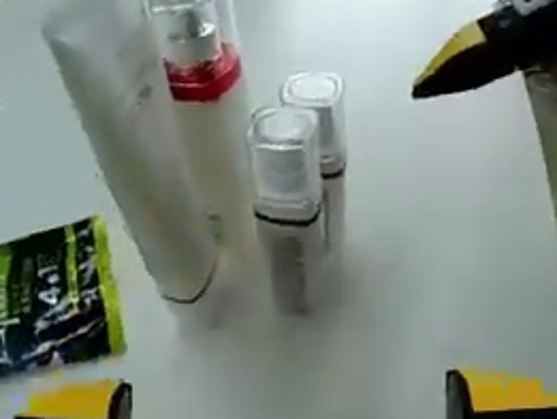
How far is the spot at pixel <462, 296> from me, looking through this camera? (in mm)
around 254 mm
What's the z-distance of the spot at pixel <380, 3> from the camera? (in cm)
around 60.5 cm
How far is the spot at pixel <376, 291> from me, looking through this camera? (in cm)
around 26.3 cm
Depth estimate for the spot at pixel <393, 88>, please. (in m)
around 0.424 m
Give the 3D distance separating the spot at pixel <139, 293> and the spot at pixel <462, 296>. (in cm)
around 19.9 cm
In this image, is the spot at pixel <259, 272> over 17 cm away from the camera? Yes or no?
yes
